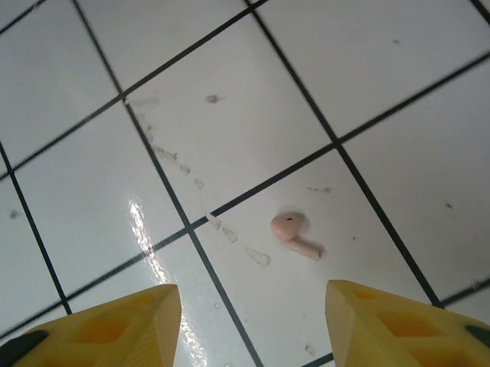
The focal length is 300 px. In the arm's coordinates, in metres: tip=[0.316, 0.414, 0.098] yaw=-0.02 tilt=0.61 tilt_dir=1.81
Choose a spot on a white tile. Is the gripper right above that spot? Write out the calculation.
White tile: at (278, 298)
Where the gripper would land: (275, 264)
Error right in the image ≈ 0.000 m
Error up in the image ≈ -0.019 m
Image right, in the arm's axes = (cos(yaw), sin(yaw)) = (cos(-0.02), sin(-0.02)) = (1.000, -0.020)
Image up, in the arm's axes = (-sin(yaw), cos(yaw)) = (0.020, 1.000)
Move = error right × image right + error up × image up = 0.000 × (1.000, -0.020) + (-0.019) × (0.020, 1.000) = (0.000, -0.019) m
Goal = tip + move = (0.316, 0.414) + (0.000, -0.019) = (0.316, 0.395) m
Length of the move = √(0.000² + (-0.019)²) = 0.019 m
Lined up (within 0.02 m)? 0.019 < 0.02, so yes
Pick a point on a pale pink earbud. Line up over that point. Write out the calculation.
Pale pink earbud: at (286, 225)
Where the gripper would land: (275, 264)
Error right in the image ≈ 0.007 m
Error up in the image ≈ 0.022 m
Image right, in the arm's axes = (cos(yaw), sin(yaw)) = (cos(-0.02), sin(-0.02)) = (1.000, -0.020)
Image up, in the arm's axes = (-sin(yaw), cos(yaw)) = (0.020, 1.000)
Move = error right × image right + error up × image up = 0.007 × (1.000, -0.020) + 0.022 × (0.020, 1.000) = (0.007, 0.022) m
Goal = tip + move = (0.316, 0.414) + (0.007, 0.022) = (0.323, 0.436) m
Length of the move = √(0.007² + 0.022²) = 0.023 m
Lined up before moving (within 0.02 m)? 0.023 ≥ 0.02, so no
